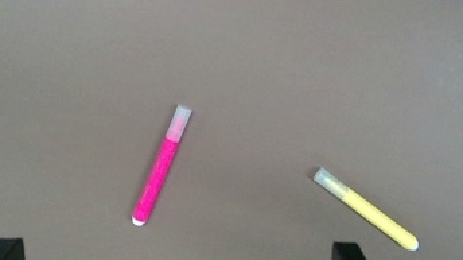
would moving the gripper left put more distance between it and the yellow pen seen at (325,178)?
Yes
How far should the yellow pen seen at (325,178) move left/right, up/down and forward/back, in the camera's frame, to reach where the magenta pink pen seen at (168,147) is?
16.3 centimeters to the left, 3.4 centimeters up, 0.5 centimeters back
